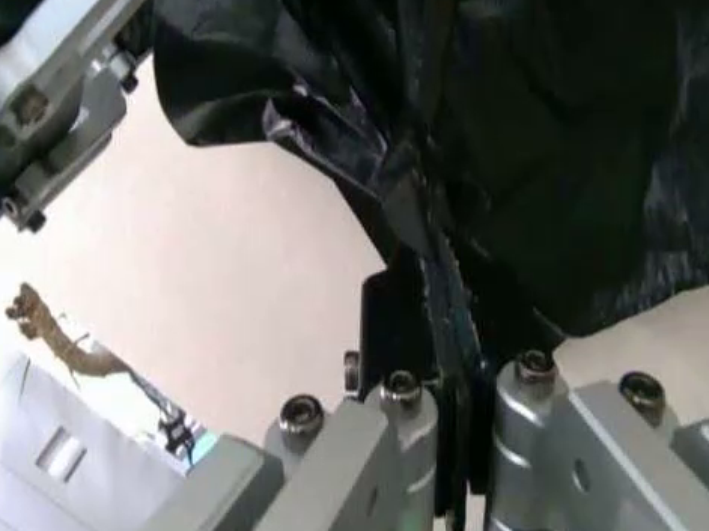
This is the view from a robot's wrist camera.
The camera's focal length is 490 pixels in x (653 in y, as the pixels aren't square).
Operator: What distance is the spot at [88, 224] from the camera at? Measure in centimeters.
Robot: 50.7 centimeters
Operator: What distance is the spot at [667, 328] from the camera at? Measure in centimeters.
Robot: 32.8 centimeters
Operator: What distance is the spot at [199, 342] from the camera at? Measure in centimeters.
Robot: 55.4 centimeters
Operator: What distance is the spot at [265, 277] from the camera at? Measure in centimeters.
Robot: 45.4 centimeters
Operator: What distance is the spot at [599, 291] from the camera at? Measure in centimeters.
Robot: 28.3 centimeters
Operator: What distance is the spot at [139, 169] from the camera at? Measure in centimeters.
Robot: 43.5 centimeters
